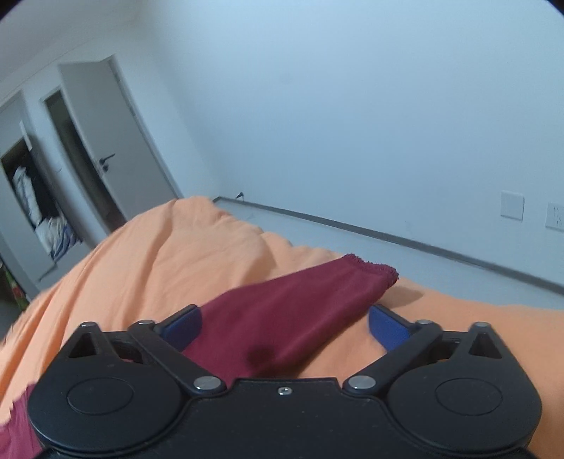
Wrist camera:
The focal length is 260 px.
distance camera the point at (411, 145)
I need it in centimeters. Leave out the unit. 91.2
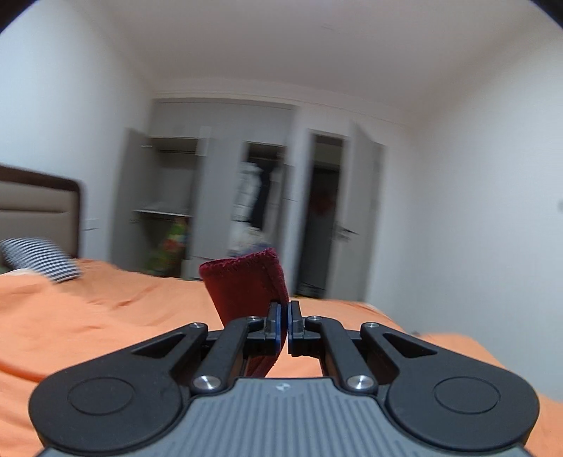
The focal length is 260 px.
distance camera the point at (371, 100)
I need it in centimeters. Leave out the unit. 271.7
